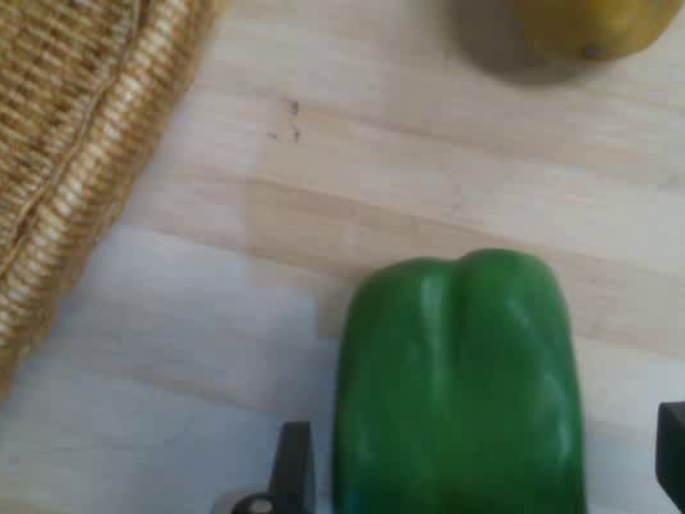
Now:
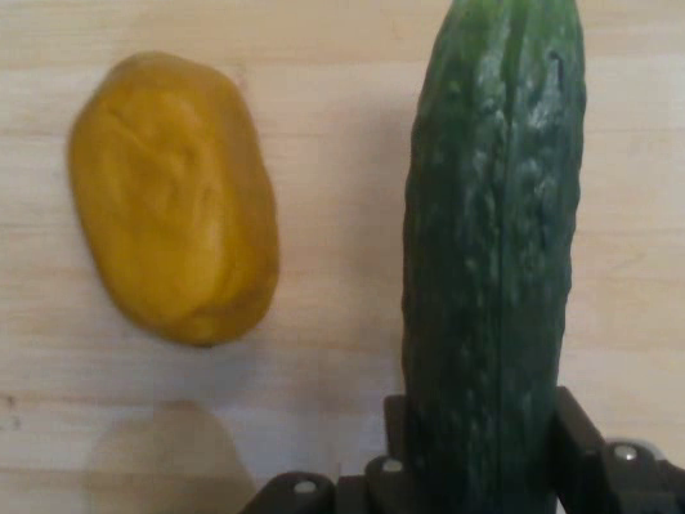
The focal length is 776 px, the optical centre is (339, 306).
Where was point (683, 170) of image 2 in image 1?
out of view
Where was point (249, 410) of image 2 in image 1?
[568, 168]
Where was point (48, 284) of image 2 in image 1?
out of view
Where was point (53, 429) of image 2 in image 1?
[336, 149]
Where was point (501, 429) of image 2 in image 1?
out of view
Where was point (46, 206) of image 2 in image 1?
out of view
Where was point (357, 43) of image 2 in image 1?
out of view
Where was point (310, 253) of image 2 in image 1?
out of view
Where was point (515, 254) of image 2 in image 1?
out of view
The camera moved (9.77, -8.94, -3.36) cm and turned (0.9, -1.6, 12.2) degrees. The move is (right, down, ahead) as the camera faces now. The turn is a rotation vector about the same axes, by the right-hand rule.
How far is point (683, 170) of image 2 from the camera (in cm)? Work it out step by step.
In image 1: out of view, so can't triangulate
Estimated depth ~ 24.7 cm
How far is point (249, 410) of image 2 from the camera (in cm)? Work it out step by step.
In image 1: (568, 168)
Lens distortion: small
With the camera's turn undone = (568, 168) rotated by (-0.9, 1.6, -12.2) degrees = (557, 132)
Disparity in x = 557 - 249 = 308 px
Pixels from centre = 557 - 339 = 218 px
Depth = (focal length * move right - pixels from centre * move ahead) / disparity = (776 * 9.77 - 218 * (-3.36)) / 308 = (7581.52 - (-732.48)) / 308 = 8314 / 308 = 27.0 cm
